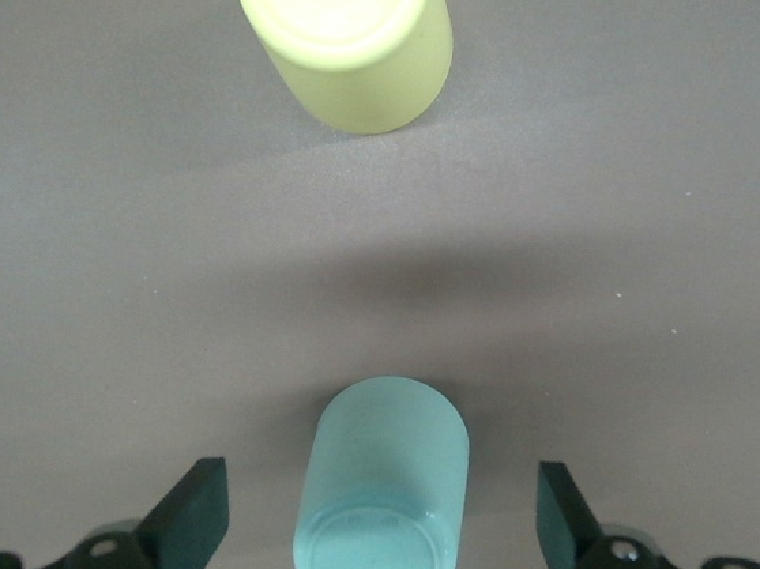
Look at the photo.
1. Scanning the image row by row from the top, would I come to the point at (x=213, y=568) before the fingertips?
No
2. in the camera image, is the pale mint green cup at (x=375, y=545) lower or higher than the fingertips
Lower
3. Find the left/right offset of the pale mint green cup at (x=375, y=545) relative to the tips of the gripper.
Left 0.5 centimeters
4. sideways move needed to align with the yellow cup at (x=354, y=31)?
Left 0.9 centimeters
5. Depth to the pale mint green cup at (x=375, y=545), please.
16.9 centimeters
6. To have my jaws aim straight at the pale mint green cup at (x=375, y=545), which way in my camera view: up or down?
Down
